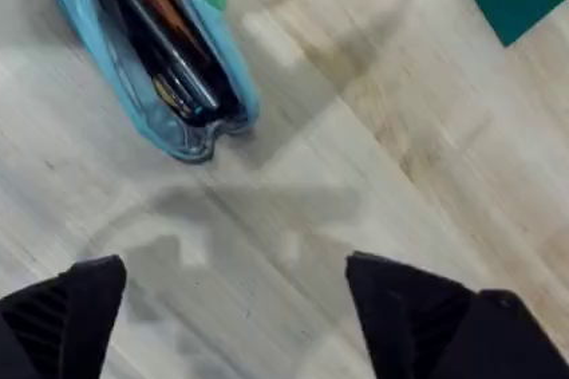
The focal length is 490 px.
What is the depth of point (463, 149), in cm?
42.5
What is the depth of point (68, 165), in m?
0.388
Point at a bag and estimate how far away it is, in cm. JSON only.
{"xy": [159, 43], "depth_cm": 34.4}
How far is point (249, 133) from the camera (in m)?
0.402
